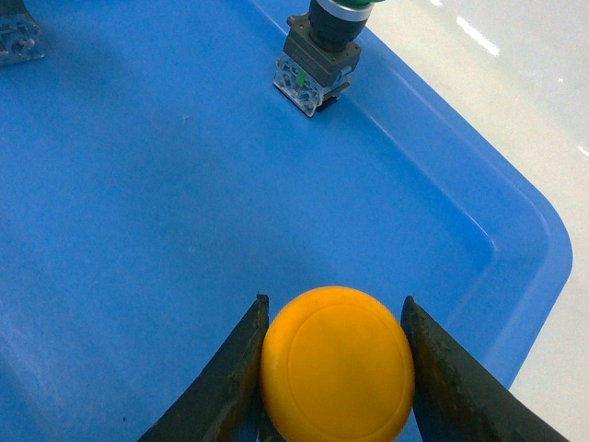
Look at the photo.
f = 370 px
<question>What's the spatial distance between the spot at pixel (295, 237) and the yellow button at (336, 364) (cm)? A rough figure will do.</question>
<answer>About 10cm</answer>
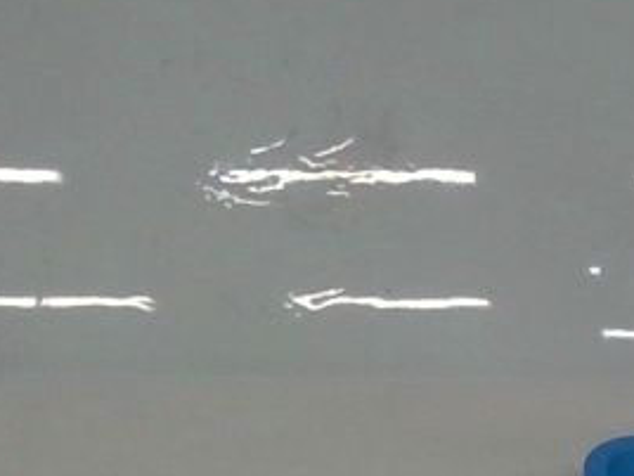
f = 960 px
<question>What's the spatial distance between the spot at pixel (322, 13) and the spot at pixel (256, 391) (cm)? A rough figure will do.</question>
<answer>About 29cm</answer>
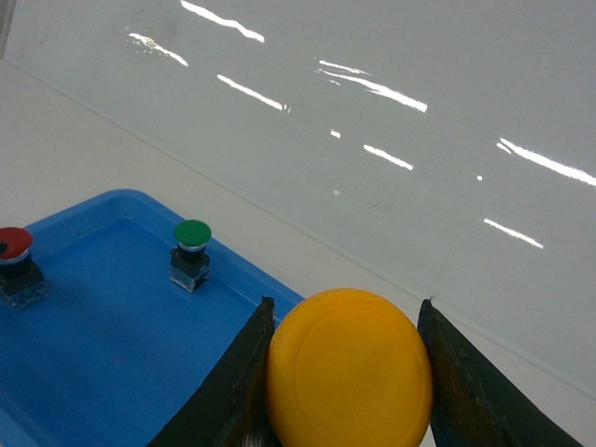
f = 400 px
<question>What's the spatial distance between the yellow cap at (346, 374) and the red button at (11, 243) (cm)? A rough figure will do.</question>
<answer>About 38cm</answer>
